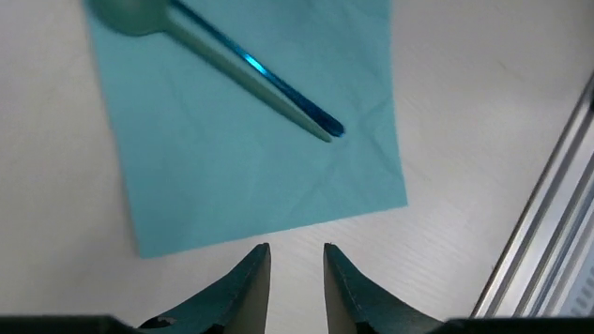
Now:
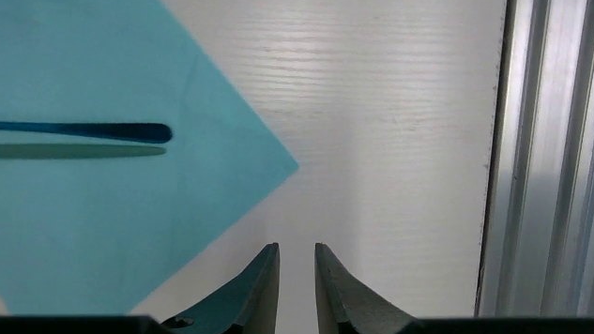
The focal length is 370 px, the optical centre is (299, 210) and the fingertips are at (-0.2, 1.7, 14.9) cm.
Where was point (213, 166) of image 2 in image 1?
[355, 172]
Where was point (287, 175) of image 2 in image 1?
[396, 206]
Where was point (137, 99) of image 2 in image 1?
[335, 98]
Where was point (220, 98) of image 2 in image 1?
[385, 132]
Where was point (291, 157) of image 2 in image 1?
[405, 196]
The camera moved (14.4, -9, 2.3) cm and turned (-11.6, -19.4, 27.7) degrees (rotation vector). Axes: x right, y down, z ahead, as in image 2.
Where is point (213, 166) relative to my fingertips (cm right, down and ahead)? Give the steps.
Match in image 1: (355, 172)
Lens distortion: small
Without the rotation = (355, 172) rotated by (11.6, 19.4, -27.7) degrees = (448, 28)
Parallax in x = 448 - 213 = 235 px
Pixels from centre = 448 - 299 = 149 px
Depth = (focal length * move right - pixels from centre * move ahead) / parallax = (370 * 14.4 - 149 * 2.3) / 235 = (5328 - 342.7) / 235 = 4985.3 / 235 = 21.2 cm
Right of the camera = (x - centre x) * depth / focal length = (213 - 299) * 21.2 / 370 = -4.9 cm
Down from the camera = (y - centre y) * depth / focal length = (166 - 210) * 21.2 / 370 = -2.5 cm
From the fingertips = (right, down, depth) - fingertips = (-4.9, -2.5, 21.2) - (-0.2, 1.7, 14.9) = (-4.7, -4.2, 6.3) cm
Between the fingers? no
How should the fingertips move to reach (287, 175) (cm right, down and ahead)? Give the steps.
Match in image 1: (396, 206)
Lens distortion: small
Without the rotation = (396, 206) rotated by (11.6, 19.4, -27.7) degrees = (515, 37)
Parallax in x = 515 - 287 = 228 px
Pixels from centre = 515 - 299 = 216 px
Depth = (focal length * move right - pixels from centre * move ahead) / parallax = (370 * 14.4 - 216 * 2.3) / 228 = (5328 - 496.8) / 228 = 4831.2 / 228 = 21.2 cm
Right of the camera = (x - centre x) * depth / focal length = (287 - 299) * 21.2 / 370 = -0.7 cm
Down from the camera = (y - centre y) * depth / focal length = (175 - 210) * 21.2 / 370 = -2.0 cm
From the fingertips = (right, down, depth) - fingertips = (-0.7, -2.0, 21.2) - (-0.2, 1.7, 14.9) = (-0.5, -3.7, 6.3) cm
Between the fingers? no
